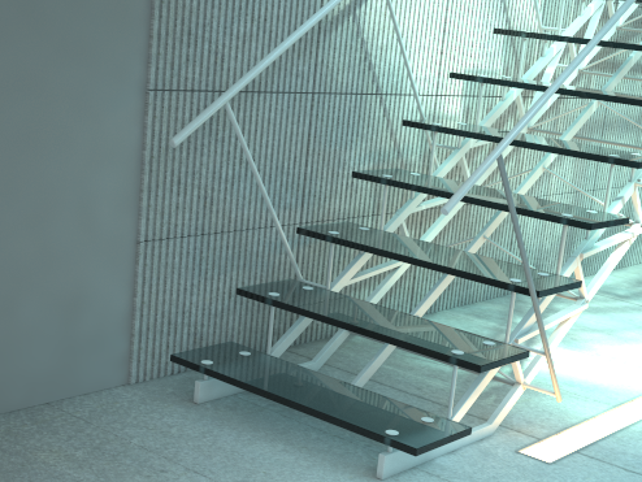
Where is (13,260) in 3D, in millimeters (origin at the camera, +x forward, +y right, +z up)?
(2830, -744, -49)

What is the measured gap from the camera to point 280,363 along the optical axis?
3.15 metres

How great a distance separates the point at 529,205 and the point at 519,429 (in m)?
0.63

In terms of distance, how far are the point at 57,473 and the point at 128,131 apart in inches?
36.3

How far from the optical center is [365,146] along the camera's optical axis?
12.4 feet

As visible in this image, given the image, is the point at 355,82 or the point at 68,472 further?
the point at 355,82

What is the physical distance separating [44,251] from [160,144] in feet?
1.42

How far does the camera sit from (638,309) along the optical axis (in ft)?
15.3

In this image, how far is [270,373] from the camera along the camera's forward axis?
305cm

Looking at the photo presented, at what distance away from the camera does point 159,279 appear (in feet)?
10.5

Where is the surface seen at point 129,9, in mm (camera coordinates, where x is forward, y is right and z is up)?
(2945, -479, 579)

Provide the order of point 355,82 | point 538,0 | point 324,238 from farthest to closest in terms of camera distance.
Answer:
point 538,0 → point 355,82 → point 324,238

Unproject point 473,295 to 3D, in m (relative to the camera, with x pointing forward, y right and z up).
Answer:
(4.49, 0.60, -0.21)

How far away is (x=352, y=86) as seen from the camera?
366cm

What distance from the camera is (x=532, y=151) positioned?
4597 millimetres

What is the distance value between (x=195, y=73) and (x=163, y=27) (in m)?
0.17

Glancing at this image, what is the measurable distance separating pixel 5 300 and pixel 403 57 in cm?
152

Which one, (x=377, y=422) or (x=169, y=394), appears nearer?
(x=377, y=422)

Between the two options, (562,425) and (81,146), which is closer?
(81,146)

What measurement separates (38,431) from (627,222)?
5.52 ft

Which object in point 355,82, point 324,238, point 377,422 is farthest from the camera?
point 355,82

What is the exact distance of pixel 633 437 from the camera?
3155 mm

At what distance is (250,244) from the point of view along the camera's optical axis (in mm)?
3441
